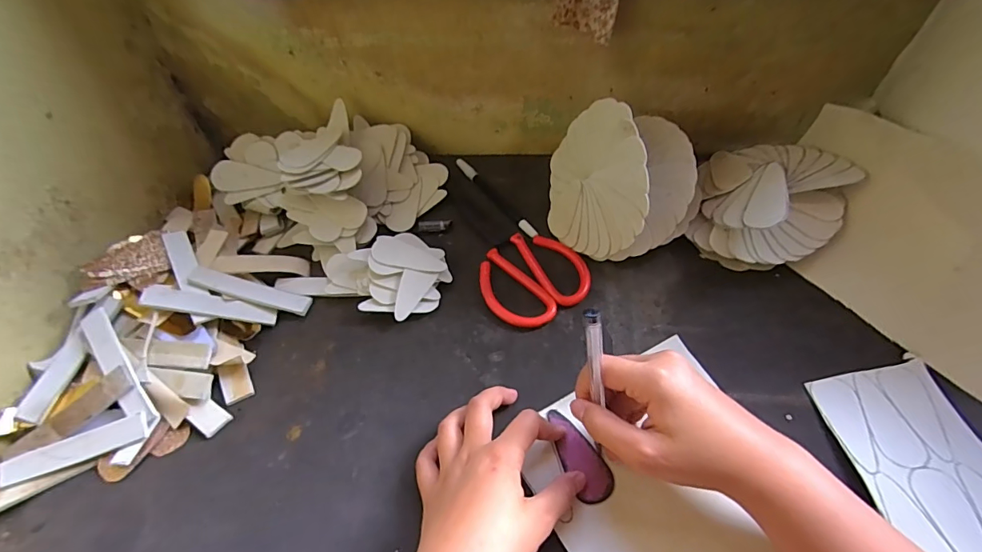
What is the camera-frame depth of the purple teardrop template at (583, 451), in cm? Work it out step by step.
Opposite edges: (554, 409), (600, 503)
Real size across the view ~ 7.7 cm
Apparent size = sqrt((600 - 554)**2 + (503 - 409)**2) = 105 px
Focal length ~ 450 px
Distance = focal length * real size / apparent size = 450 * 7.7 / 105 = 33.0 cm
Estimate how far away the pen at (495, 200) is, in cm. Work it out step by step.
Opposite edges: (456, 158), (536, 236)
Real size across the view ~ 12.3 cm
Apparent size = sqrt((536 - 456)**2 + (236 - 158)**2) = 112 px
Distance = focal length * real size / apparent size = 450 * 12.3 / 112 = 49.4 cm
